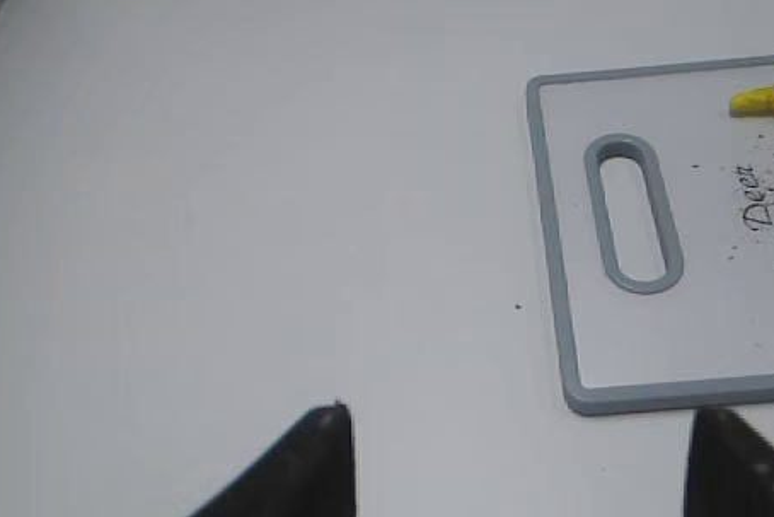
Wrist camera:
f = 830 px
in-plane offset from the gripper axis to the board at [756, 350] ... 0.11 m right, 0.11 m down
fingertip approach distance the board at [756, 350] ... 0.24 m
